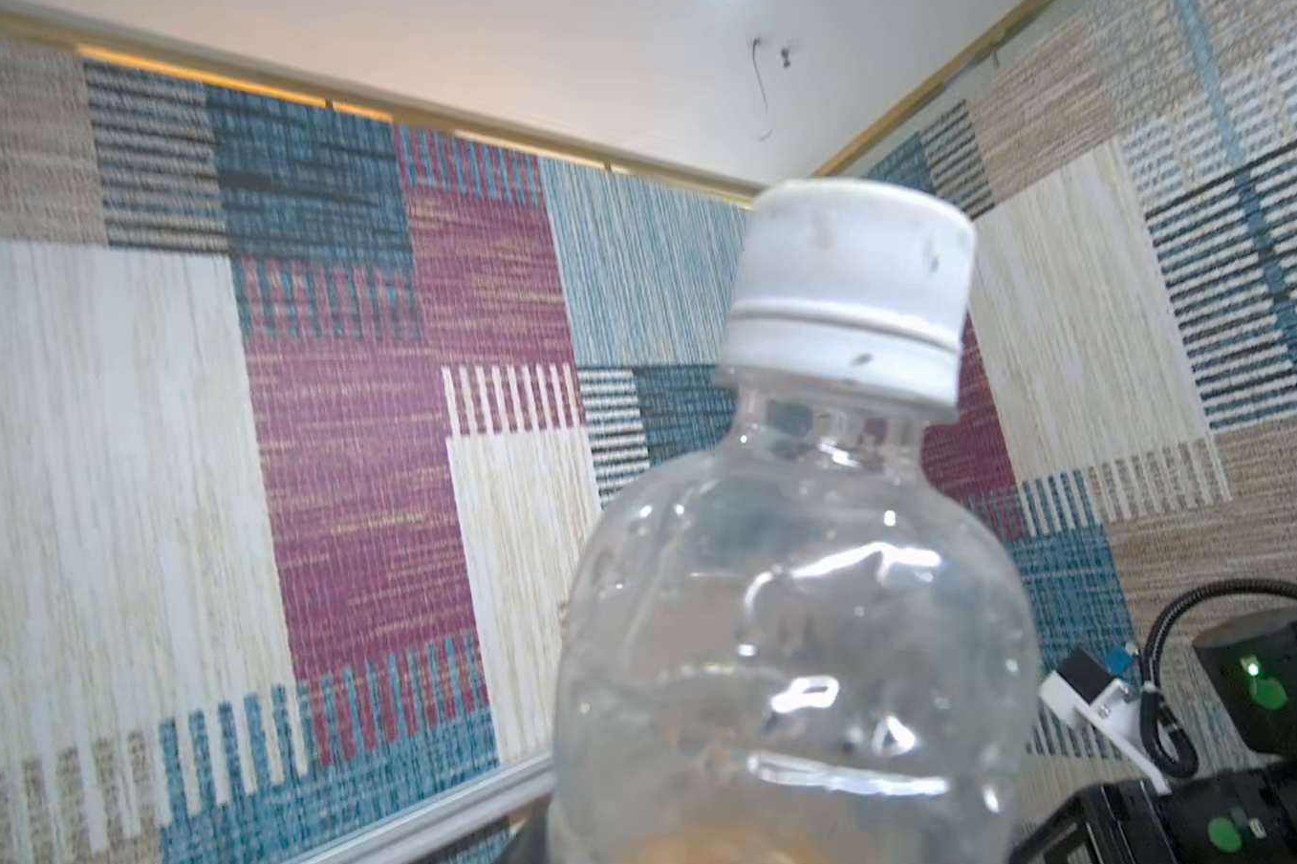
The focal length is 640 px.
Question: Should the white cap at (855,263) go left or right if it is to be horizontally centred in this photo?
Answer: Left

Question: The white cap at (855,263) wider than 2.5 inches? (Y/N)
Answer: N

